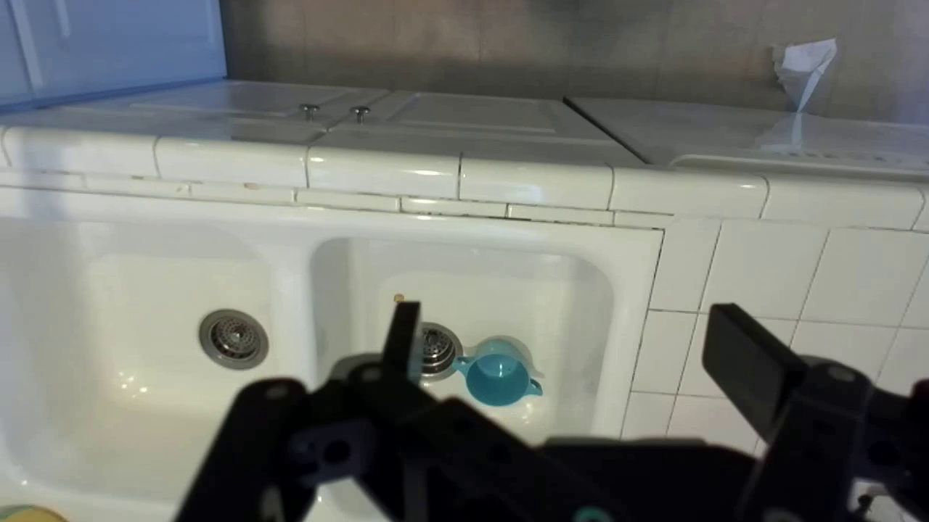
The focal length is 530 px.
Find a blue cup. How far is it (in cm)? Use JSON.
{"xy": [495, 370], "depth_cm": 83.9}
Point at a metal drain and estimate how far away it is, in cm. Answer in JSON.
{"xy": [234, 338], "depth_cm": 90.4}
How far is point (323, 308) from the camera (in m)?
0.716
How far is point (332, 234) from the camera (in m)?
0.587
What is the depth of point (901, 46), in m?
1.082
